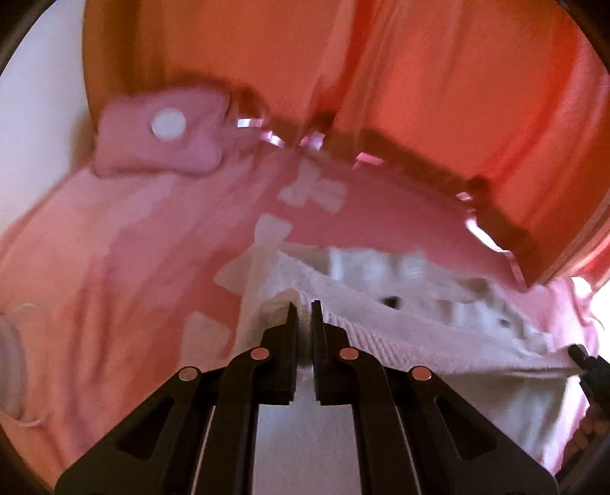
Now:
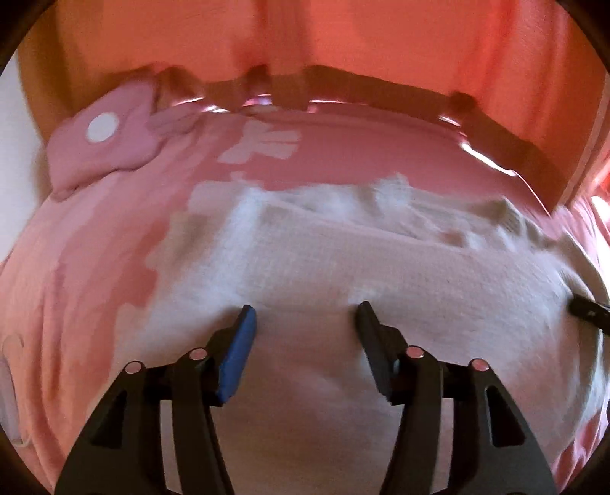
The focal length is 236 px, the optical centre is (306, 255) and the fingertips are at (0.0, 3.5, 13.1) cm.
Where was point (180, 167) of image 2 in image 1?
[244, 193]
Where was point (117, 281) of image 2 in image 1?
[185, 289]
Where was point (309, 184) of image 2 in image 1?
[352, 240]
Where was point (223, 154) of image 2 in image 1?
[282, 191]
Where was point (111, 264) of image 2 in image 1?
[177, 270]
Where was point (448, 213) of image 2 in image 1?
[447, 284]
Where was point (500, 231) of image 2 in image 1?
[482, 303]
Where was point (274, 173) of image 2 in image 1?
[325, 224]
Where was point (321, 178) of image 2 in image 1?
[361, 237]
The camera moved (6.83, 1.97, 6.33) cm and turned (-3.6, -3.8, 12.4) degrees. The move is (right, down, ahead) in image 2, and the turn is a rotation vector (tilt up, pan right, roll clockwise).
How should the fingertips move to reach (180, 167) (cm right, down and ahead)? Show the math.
Match in image 1: (244, 193)
Lens distortion: too large to triangulate
Depth ≈ 23.8 cm
Right of the camera ≈ -15.0 cm
Down from the camera ≈ -10.6 cm
From the fingertips = (right, down, depth) - fingertips = (-15.0, -10.6, 23.8) - (0.0, 3.5, 13.1) = (-15.0, -14.1, 10.7) cm
If I closed now, would that point be between the fingertips? no
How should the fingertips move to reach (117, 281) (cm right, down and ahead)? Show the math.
Match in image 1: (185, 289)
Lens distortion: too large to triangulate
Depth ≈ 15.6 cm
Right of the camera ≈ -16.5 cm
Down from the camera ≈ 2.2 cm
From the fingertips = (right, down, depth) - fingertips = (-16.5, 2.2, 15.6) - (0.0, 3.5, 13.1) = (-16.5, -1.3, 2.5) cm
If I closed now, would that point be between the fingertips? no
